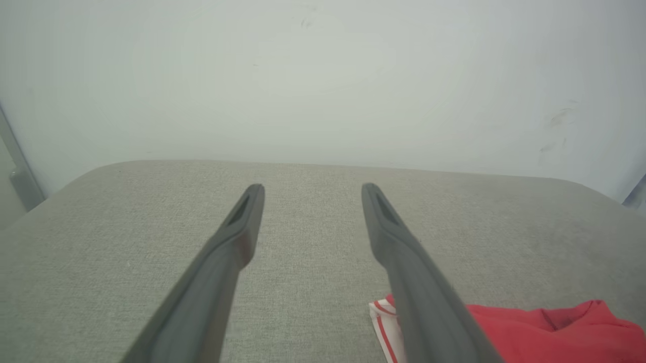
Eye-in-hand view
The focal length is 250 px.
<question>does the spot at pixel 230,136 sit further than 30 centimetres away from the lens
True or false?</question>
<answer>True</answer>
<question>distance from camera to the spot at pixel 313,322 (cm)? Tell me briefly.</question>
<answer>The spot at pixel 313,322 sits 21.9 centimetres from the camera.</answer>
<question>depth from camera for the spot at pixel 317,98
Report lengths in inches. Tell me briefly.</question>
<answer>In this image, the depth of the spot at pixel 317,98 is roughly 23.7 inches.</answer>
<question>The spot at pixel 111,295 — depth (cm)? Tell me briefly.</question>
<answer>Along the camera's viewing axis, the spot at pixel 111,295 is 22.2 centimetres out.</answer>
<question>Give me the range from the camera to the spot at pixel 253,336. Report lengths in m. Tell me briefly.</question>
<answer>The distance from the camera to the spot at pixel 253,336 is 0.205 metres.</answer>
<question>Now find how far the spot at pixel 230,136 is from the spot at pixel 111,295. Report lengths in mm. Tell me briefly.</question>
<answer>Between the spot at pixel 111,295 and the spot at pixel 230,136, the distance is 461 millimetres.</answer>
